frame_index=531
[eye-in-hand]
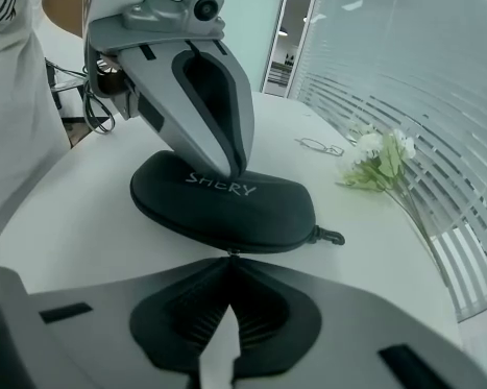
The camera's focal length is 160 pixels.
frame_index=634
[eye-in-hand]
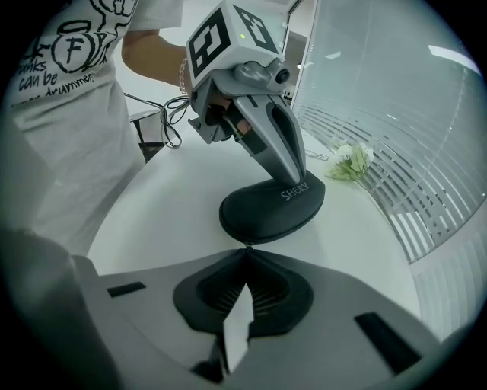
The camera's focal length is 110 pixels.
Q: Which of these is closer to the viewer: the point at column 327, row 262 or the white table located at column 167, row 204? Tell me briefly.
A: The point at column 327, row 262 is in front.
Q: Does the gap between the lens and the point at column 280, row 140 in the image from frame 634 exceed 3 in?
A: Yes
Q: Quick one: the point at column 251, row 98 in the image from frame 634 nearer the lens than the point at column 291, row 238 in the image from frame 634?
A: Yes
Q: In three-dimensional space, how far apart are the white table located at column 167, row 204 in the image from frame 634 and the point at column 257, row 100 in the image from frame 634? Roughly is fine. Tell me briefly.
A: Straight line: 7 in.
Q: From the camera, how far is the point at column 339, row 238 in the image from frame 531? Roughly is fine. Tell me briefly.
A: Somewhere near 6 in.
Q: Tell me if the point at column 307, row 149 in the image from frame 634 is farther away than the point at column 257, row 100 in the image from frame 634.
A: Yes
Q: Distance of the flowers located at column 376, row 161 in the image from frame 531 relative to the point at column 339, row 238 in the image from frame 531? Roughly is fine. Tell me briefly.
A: Looks like 5 in.
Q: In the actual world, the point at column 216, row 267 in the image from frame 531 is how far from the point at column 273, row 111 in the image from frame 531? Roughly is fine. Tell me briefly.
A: Looks like 18 in.
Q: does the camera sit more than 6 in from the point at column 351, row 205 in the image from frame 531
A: Yes
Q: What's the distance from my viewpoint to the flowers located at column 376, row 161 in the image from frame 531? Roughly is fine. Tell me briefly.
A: 8 in from the camera.
